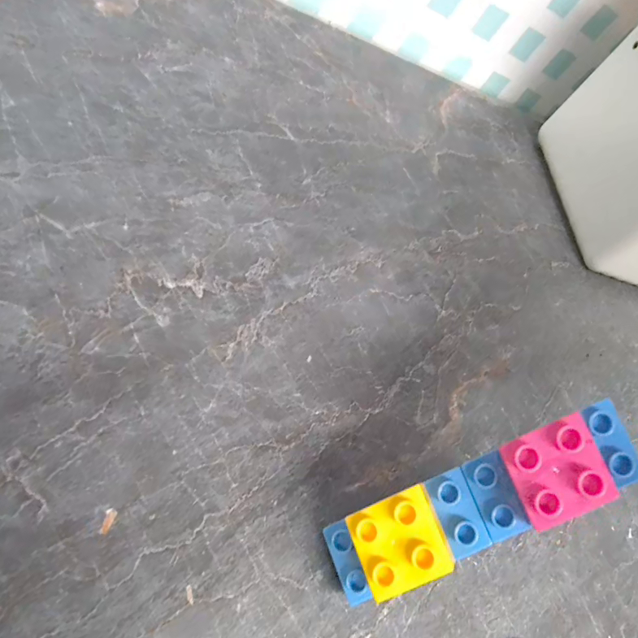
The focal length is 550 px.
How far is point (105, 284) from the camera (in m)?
0.234
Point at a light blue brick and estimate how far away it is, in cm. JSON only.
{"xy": [490, 482], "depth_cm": 21.5}
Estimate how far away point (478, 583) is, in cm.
28.5
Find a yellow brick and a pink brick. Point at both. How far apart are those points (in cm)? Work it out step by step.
Yellow brick: at (398, 536), depth ~ 21.3 cm
Pink brick: at (561, 475), depth ~ 20.1 cm
Offset across the image ~ 6.4 cm
Depth offset = 21.3 - 20.1 = 1.2 cm
Total distance = sqrt(offset across the image**2 + depth offset**2) = sqrt(6.4**2 + 1.2**2) = 6.5 cm
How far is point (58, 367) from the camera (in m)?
0.209
